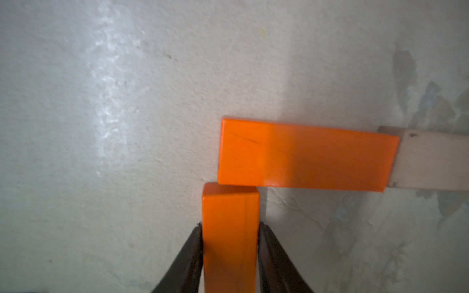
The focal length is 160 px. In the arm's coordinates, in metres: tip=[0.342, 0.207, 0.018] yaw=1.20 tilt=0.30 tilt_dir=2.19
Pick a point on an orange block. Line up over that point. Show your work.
Orange block: pixel (281, 155)
Where the gripper would land: (233, 239)
Gap right in the image ~ 0.021 m
Gap up in the image ~ 0.049 m
Image right, in the arm's axes = (cos(yaw), sin(yaw)) = (cos(1.20), sin(1.20)) = (0.362, 0.932)
Image up, in the arm's axes = (-sin(yaw), cos(yaw)) = (-0.932, 0.362)
Move = gap right * image right + gap up * image up = 0.021 * (0.362, 0.932) + 0.049 * (-0.932, 0.362) = (-0.038, 0.037) m
Target = tip + move = (0.342, 0.207) + (-0.038, 0.037) = (0.304, 0.244) m
Distance to move = sqrt((-0.038)**2 + 0.037**2) = 0.053 m
Already lined up (within 0.02 m)? 0.053 >= 0.02, so no
